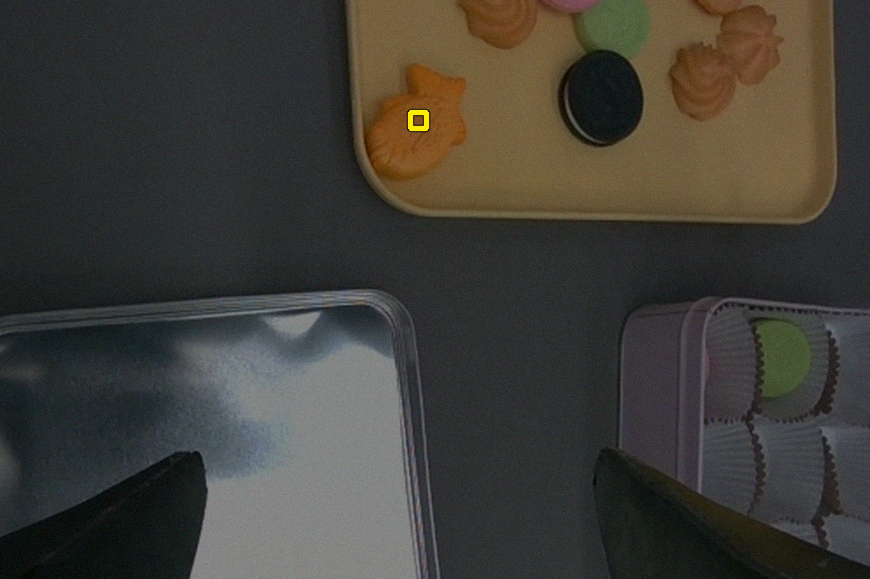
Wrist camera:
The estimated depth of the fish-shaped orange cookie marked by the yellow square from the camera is 30.1 cm.
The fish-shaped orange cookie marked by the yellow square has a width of 3.8 cm.
